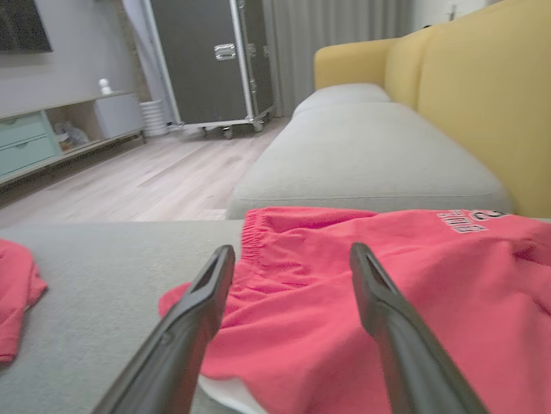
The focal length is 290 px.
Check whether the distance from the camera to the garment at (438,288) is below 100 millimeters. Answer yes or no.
no
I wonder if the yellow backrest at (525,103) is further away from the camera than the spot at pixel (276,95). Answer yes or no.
no
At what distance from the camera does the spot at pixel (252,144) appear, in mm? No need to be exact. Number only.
2400
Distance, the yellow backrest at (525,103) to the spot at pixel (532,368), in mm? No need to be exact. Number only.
557
